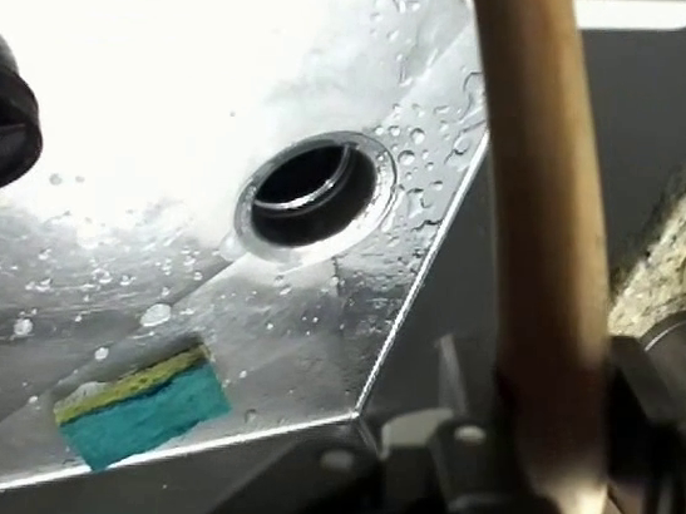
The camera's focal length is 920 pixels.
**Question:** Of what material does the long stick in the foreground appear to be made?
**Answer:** Wood

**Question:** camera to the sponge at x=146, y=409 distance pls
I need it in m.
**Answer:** Around 0.664 metres.

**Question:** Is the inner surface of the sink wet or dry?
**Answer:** The surface is wet, with water droplets scattered across it.

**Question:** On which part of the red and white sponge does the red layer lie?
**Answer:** The sponge is teal and yellow, not red and white.

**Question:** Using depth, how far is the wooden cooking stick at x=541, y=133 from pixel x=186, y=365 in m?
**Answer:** Around 0.543 metres.

